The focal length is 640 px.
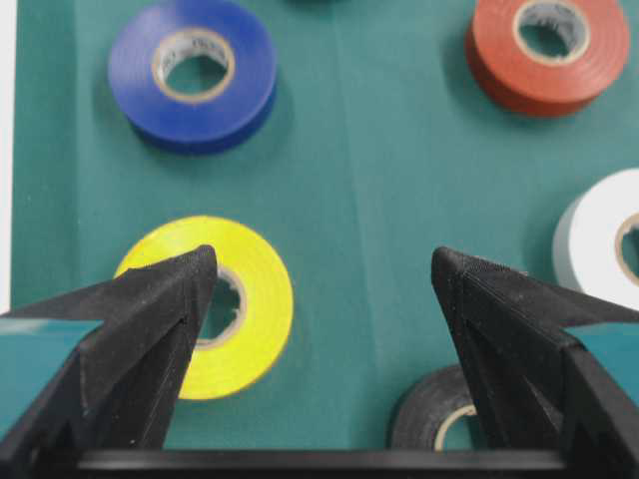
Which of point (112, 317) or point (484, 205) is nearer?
point (112, 317)

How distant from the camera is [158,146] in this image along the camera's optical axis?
0.946 feet

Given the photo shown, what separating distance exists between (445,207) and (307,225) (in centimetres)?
6.4

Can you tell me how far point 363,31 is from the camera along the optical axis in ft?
1.03

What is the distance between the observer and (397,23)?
315mm

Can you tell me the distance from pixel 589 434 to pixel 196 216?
22.7 cm

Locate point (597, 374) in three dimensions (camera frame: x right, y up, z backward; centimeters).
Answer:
(3.5, -1.7, -7.8)

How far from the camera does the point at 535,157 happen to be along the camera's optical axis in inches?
11.74

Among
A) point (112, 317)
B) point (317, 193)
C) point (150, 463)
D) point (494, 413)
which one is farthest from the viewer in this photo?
point (317, 193)

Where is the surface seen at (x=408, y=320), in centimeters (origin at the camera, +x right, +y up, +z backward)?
(4.3, -3.7, -27.5)

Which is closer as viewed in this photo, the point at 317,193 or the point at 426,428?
the point at 426,428

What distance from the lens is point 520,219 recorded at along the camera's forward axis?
29.0 centimetres

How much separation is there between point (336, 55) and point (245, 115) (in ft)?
0.20

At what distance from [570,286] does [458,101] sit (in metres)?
0.10

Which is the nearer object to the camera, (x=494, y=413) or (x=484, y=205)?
(x=494, y=413)

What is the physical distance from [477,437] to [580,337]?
0.624 ft

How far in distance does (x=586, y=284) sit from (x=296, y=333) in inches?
4.82

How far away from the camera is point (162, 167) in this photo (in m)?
0.29

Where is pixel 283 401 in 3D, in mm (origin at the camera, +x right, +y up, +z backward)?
(-11, -69, -264)

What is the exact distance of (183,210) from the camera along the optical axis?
11.22 inches

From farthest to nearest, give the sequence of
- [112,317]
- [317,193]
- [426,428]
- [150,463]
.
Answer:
[317,193] > [426,428] > [112,317] > [150,463]

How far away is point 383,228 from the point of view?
286 mm

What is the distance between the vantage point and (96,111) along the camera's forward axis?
0.972ft
